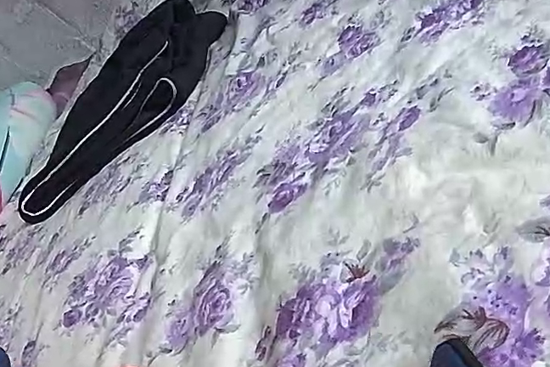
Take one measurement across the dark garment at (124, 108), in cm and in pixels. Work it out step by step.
Actual size ≈ 28.9 cm
Endpoints: (39, 221), (196, 14)
Size in pixels = √((196 - 39)² + (221 - 14)²) = 260 px
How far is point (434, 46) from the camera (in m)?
0.223
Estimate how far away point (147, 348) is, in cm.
22.7
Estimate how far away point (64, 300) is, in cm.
32.9
